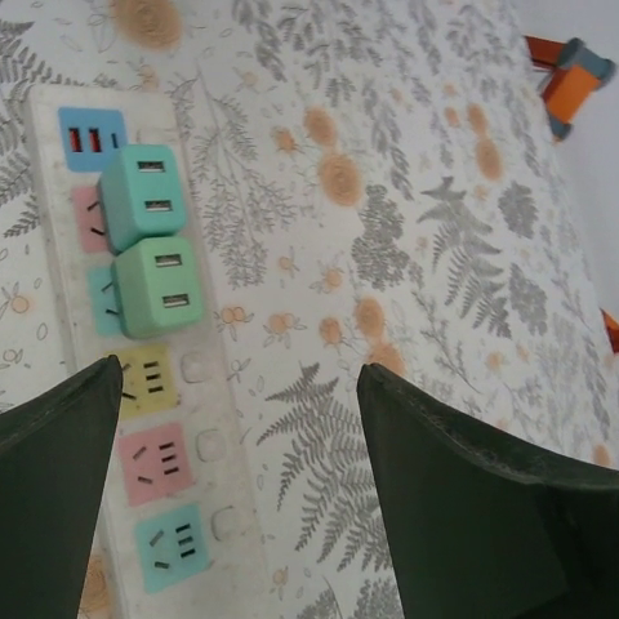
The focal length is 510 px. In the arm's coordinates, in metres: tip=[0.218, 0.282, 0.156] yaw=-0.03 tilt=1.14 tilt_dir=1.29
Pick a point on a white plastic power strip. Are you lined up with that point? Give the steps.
White plastic power strip: pixel (230, 589)
Where the gripper would land, going straight down: (109, 390)
Offset right in the picture ~ 0.061 m
Offset up in the picture ~ -0.102 m
Picture right, in the arm's axes = (cos(yaw), sin(yaw)) = (cos(-0.03), sin(-0.03)) = (1.000, -0.030)
Picture up, in the arm's axes = (-sin(yaw), cos(yaw)) = (0.030, 1.000)
Move = offset right * picture right + offset up * picture up = 0.061 * (1.000, -0.030) + (-0.102) * (0.030, 1.000) = (0.058, -0.104) m
Goal = tip + move = (0.218, 0.282) + (0.058, -0.104) = (0.276, 0.178) m
Distance to move = sqrt(0.058**2 + (-0.104)**2) = 0.119 m
Lined up (within 0.02 m)? 0.119 >= 0.02, so no
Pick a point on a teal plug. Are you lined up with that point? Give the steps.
Teal plug: pixel (141, 192)
Where the gripper would land, going straight down: (109, 390)
Offset right in the picture ~ -0.012 m (as if seen from straight overhead; perspective puts the point's pixel right of the landing spot)
Offset up in the picture ~ 0.081 m
Picture right, in the arm's axes = (cos(yaw), sin(yaw)) = (cos(-0.03), sin(-0.03)) = (1.000, -0.030)
Picture up, in the arm's axes = (-sin(yaw), cos(yaw)) = (0.030, 1.000)
Move = offset right * picture right + offset up * picture up = -0.012 * (1.000, -0.030) + 0.081 * (0.030, 1.000) = (-0.010, 0.081) m
Goal = tip + move = (0.218, 0.282) + (-0.010, 0.081) = (0.208, 0.363) m
Distance to move = sqrt((-0.010)**2 + 0.081**2) = 0.082 m
Lined up (within 0.02 m)? 0.082 >= 0.02, so no
